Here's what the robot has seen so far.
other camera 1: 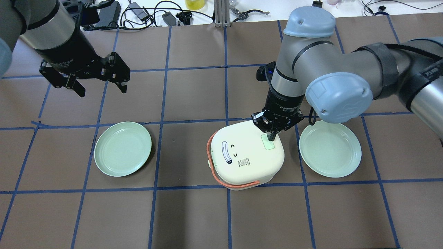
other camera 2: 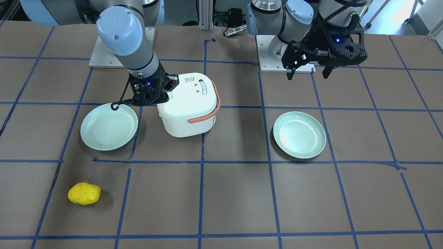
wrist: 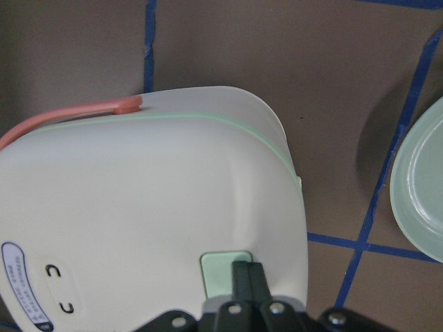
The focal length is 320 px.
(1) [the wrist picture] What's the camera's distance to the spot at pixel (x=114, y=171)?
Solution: 0.147m.
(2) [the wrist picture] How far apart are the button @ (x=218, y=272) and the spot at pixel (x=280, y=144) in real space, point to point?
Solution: 0.081m.
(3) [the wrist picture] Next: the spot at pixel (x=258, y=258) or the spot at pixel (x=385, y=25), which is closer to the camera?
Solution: The spot at pixel (x=258, y=258).
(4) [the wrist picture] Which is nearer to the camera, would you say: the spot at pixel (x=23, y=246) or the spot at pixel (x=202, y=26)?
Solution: The spot at pixel (x=23, y=246).
